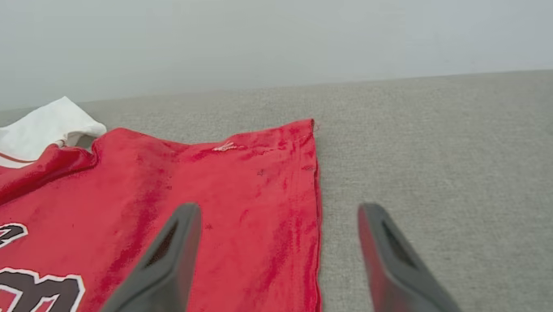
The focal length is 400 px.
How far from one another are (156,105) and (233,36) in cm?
21.1

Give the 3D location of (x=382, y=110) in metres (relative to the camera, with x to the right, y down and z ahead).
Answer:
(0.099, -0.043, 0.378)

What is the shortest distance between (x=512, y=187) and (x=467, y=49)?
380mm

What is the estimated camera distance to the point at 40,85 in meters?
0.69

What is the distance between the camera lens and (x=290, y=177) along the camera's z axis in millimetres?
287

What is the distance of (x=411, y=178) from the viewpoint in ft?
0.94

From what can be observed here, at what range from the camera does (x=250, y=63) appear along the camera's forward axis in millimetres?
629

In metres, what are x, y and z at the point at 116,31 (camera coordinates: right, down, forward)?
(-0.246, -0.190, 0.619)

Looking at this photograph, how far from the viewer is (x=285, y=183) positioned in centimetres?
28.4

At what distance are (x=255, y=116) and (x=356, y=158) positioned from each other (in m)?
0.12

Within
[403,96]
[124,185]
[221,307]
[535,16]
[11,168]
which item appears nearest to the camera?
[221,307]

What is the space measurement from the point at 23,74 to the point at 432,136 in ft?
2.21

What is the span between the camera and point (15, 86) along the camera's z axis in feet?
2.27

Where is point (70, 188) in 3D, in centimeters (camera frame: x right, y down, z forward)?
(-16.5, 2.5, 31.3)

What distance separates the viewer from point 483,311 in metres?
0.20

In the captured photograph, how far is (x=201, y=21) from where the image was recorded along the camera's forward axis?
599 mm

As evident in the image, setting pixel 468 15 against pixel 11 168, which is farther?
pixel 468 15

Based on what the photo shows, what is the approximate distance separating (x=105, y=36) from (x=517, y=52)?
0.62 meters

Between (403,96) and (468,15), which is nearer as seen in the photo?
(403,96)

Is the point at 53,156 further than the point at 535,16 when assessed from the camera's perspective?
No

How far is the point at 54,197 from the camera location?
304mm

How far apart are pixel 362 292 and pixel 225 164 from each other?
15.4 cm

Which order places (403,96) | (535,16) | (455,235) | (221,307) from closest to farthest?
1. (221,307)
2. (455,235)
3. (403,96)
4. (535,16)
